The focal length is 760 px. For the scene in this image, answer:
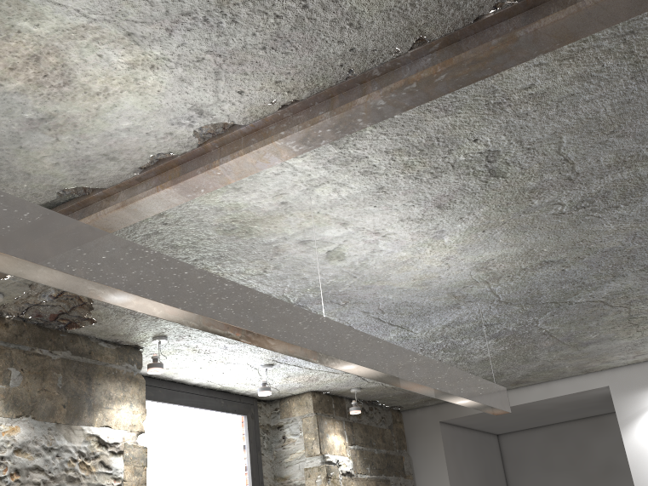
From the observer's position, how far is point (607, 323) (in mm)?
4177

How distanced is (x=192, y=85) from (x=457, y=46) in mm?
606

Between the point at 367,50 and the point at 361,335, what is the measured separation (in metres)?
0.92

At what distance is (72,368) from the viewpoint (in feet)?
10.7

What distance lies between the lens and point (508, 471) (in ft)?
22.5

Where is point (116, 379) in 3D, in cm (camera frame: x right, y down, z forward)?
(-96, 63, 345)

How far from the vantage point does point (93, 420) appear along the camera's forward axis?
128 inches

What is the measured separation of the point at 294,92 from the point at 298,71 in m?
0.09

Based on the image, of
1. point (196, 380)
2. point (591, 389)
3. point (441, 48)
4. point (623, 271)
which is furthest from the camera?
point (591, 389)

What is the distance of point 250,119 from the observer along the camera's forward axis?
190 cm

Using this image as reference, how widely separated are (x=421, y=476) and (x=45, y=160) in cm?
462

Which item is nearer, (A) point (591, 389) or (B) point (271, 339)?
(B) point (271, 339)

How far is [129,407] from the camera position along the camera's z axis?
11.4ft

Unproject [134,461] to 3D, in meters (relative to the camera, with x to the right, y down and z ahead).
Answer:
(-0.86, 0.99, 3.37)

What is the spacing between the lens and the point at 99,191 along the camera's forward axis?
2.15 metres

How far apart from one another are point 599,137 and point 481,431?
16.1 feet

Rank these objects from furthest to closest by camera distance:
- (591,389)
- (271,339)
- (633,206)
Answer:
(591,389) → (633,206) → (271,339)

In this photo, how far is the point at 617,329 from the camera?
171 inches

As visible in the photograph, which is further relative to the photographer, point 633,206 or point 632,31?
point 633,206

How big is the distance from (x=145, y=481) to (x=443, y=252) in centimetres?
172

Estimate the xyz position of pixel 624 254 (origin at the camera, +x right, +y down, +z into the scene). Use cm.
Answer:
(124, 5, 316)

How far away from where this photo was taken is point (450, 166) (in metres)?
2.26

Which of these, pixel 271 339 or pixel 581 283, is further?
pixel 581 283
